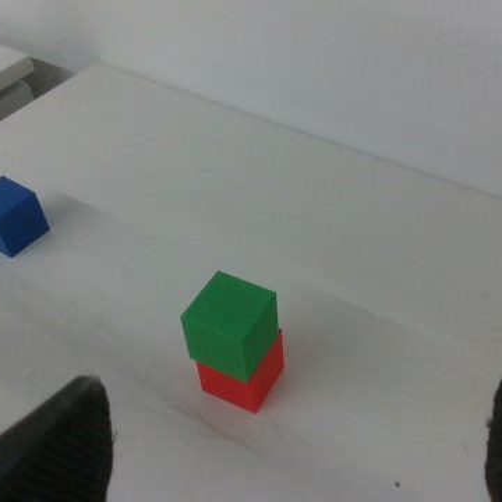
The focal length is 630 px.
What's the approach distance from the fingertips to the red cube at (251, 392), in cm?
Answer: 31.5 centimeters more.
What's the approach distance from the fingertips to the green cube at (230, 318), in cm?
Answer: 29.9 centimeters more.
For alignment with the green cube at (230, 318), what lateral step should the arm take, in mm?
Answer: That's 34 millimeters left.
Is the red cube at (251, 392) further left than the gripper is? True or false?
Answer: true
